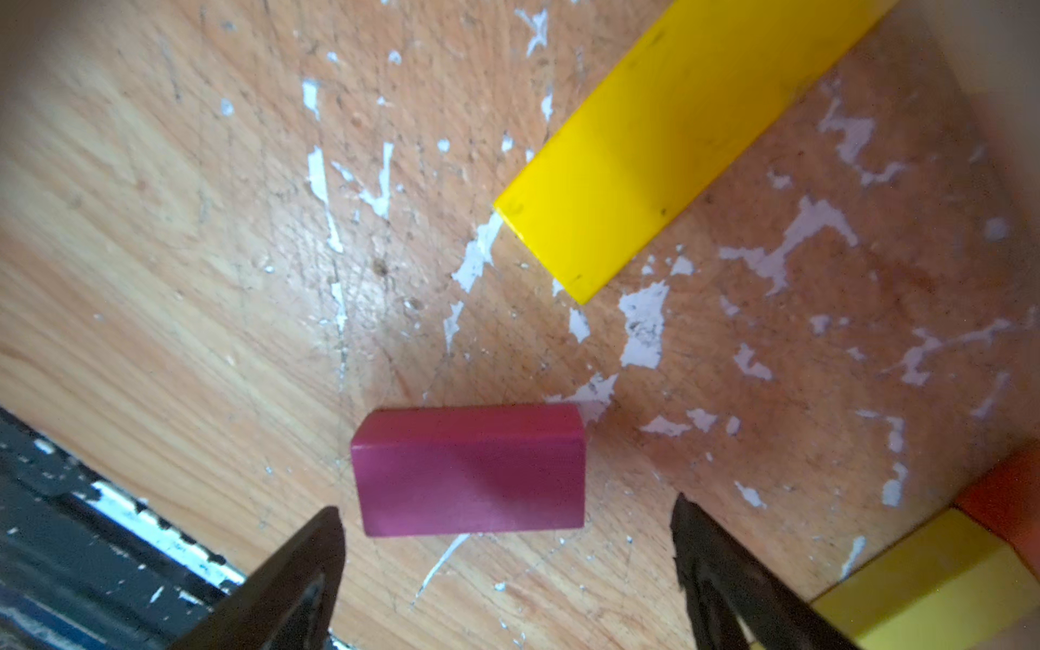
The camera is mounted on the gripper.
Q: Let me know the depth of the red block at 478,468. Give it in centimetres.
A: I'd estimate 9.3 centimetres.
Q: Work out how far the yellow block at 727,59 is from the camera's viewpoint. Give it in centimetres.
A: Estimated at 7.0 centimetres.
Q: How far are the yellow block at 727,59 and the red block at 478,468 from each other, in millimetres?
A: approx 99 millimetres
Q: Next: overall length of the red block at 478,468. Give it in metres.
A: Best guess, 0.058 metres.
